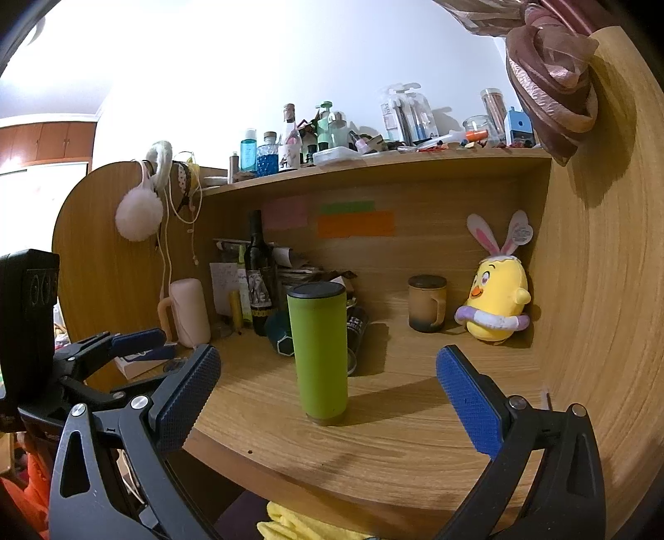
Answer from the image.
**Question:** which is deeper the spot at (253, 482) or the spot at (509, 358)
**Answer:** the spot at (509, 358)

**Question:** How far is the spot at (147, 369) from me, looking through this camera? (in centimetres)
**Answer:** 40.6 centimeters

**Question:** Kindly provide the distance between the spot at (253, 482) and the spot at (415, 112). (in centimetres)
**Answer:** 75.4 centimeters

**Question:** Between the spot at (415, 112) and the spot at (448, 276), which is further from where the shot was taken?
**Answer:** the spot at (448, 276)

